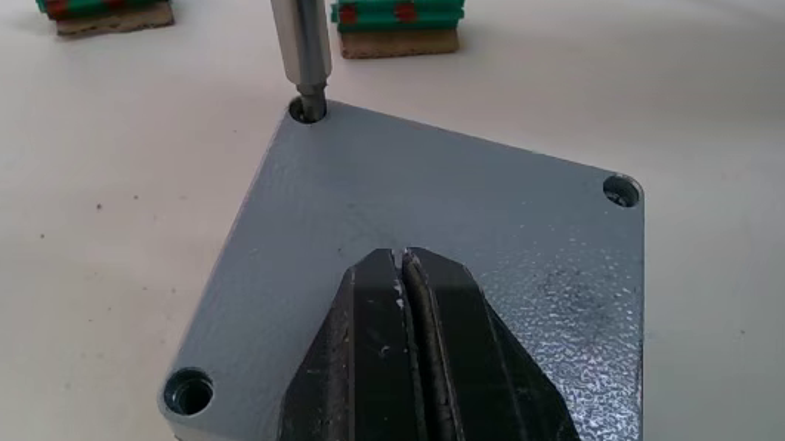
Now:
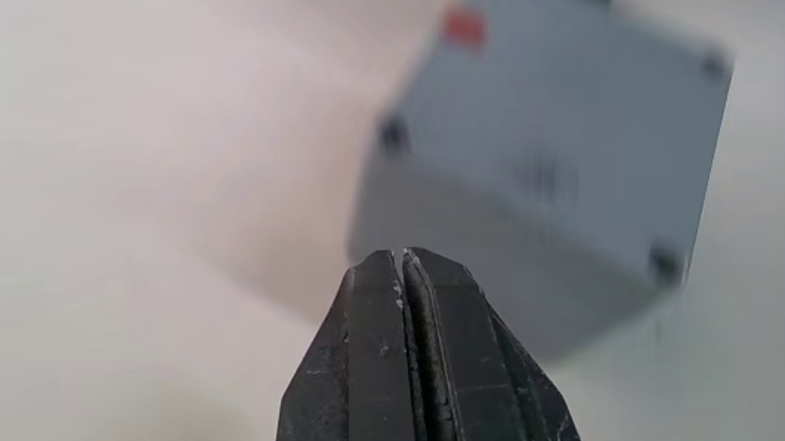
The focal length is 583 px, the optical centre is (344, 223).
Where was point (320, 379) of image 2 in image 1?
on the gripper
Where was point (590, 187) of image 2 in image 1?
hidden
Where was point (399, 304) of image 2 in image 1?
on the gripper
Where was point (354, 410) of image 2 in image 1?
on the gripper
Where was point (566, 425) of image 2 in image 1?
on the gripper
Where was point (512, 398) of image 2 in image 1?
on the gripper
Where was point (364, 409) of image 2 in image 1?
on the gripper
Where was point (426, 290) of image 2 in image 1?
on the gripper
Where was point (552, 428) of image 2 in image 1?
on the gripper
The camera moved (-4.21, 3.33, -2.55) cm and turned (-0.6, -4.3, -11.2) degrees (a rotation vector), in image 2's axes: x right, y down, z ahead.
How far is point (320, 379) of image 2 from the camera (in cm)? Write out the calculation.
Same point in image 1: it moves with the camera, so can't triangulate
Depth by eye ≈ 6.5 cm
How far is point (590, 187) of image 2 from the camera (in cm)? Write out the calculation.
Same point in image 1: hidden, so can't triangulate
Depth by eye ≈ 12.4 cm
